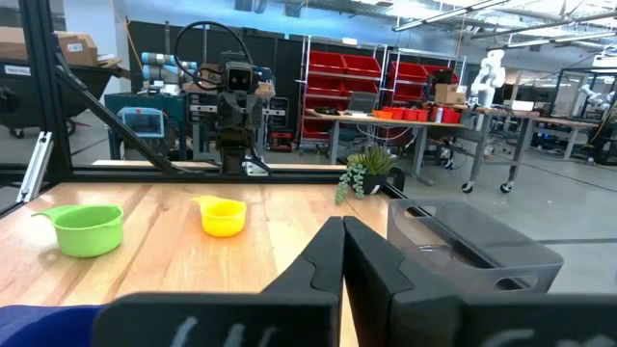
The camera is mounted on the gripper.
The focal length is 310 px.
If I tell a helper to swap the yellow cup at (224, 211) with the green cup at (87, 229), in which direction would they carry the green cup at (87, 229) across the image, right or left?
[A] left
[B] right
B
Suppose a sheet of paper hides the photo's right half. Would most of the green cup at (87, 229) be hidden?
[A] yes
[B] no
B
